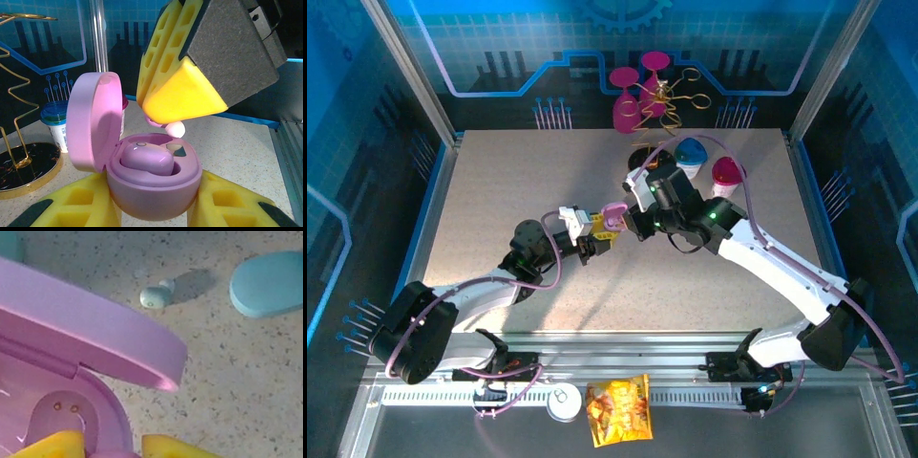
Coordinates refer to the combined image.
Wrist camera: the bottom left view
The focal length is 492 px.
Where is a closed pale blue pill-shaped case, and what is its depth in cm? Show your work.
Location: (276, 283)
Edge pixels: (268, 254), (280, 315)
Span in the image = √((280 − 268)² + (315 − 254)²) = 62 px
Real span ≈ 4.2 cm
Depth = focal length × real span / span in the image = 492 × 4.2 / 62 = 33.3 cm
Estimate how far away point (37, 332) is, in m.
0.094
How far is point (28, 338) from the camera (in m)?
0.103
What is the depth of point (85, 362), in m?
0.102
